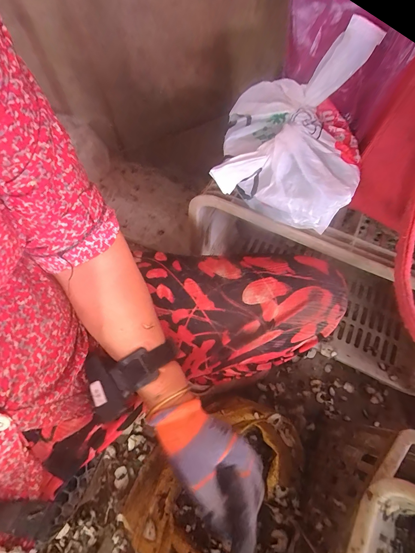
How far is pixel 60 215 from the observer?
0.760 feet

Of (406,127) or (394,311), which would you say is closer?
(406,127)

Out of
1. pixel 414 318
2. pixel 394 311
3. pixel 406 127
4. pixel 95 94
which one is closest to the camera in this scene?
pixel 414 318

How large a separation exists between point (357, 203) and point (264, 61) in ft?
1.049

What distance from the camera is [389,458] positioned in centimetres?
34.9

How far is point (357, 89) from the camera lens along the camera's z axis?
29.3 cm

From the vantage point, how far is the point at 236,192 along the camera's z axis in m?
0.361

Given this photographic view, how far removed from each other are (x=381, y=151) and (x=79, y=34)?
72.5 centimetres

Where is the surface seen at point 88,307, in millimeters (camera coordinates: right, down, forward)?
(-125, 33, 294)

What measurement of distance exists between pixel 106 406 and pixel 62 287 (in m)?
0.136

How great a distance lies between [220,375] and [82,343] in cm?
26.0

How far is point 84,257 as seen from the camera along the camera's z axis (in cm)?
28.2

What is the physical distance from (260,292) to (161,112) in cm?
60.6

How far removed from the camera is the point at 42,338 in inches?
10.15

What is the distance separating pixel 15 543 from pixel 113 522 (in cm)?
39.6

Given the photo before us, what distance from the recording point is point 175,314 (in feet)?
1.077

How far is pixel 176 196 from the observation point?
0.816 metres

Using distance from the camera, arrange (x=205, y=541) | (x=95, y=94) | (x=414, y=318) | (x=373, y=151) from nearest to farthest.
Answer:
(x=414, y=318) → (x=373, y=151) → (x=205, y=541) → (x=95, y=94)

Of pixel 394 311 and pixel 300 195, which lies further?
pixel 394 311

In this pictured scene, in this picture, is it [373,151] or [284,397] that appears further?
[284,397]

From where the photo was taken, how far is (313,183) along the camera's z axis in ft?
0.949

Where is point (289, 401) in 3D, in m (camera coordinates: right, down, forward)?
(0.194, 0.294, 0.659)

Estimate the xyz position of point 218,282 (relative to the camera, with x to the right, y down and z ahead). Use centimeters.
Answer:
(1.3, 0.7, 32.4)
